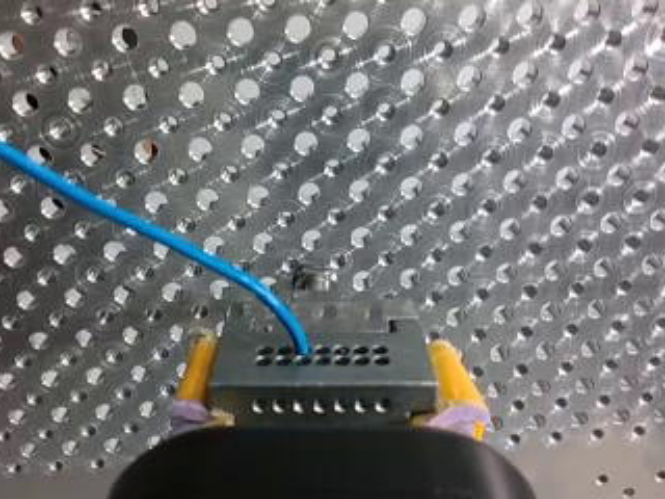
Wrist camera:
**Question:** closer to camera: point (456, 36) or point (649, 310)?
**Answer:** Point (456, 36).

**Question:** closer to camera: point (587, 98) or point (104, 356)?
**Answer:** Point (587, 98).

**Question:** Estimate the camera's range to point (287, 161).
**Answer:** 24.0 cm.

**Question:** depth of point (362, 179)
**Answer:** 24.4 cm.

**Question:** Judging from the image, how far is point (649, 310) from point (456, 36)?
**Answer:** 14.8 cm.

